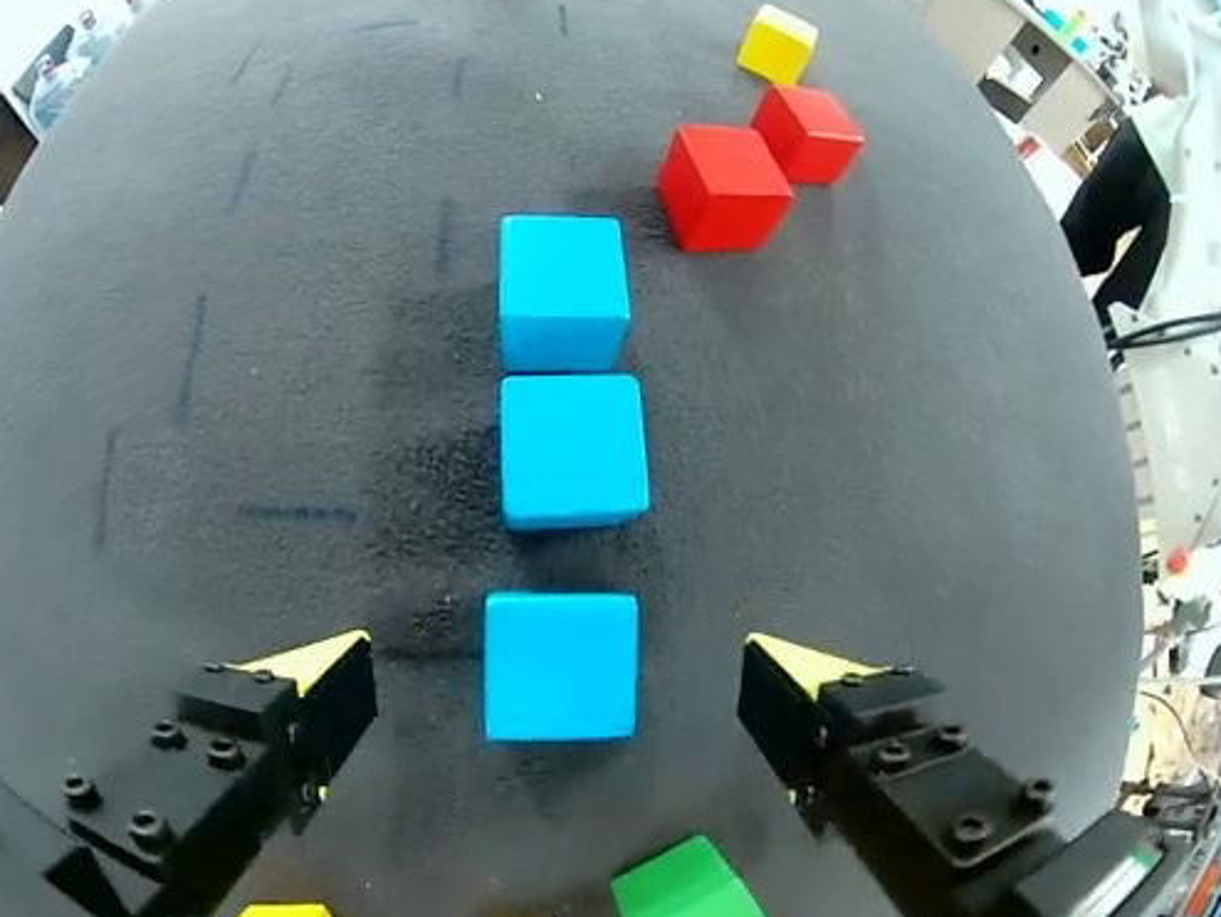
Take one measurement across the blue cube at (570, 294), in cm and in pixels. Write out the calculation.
True size ~ 3.0 cm
Opposite edges: (500, 294), (626, 294)
Apparent size = 626 - 500 = 126 px
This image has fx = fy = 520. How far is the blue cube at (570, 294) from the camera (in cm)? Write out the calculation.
Distance = focal length * true size / apparent size = 520 * 3.0 / 126 = 12.4 cm
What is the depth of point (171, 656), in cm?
11.6
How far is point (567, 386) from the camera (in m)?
0.113
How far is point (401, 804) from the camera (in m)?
0.113
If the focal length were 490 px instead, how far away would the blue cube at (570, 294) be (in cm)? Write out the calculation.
Distance = focal length * true size / apparent size = 490 * 3.0 / 126 = 11.7 cm
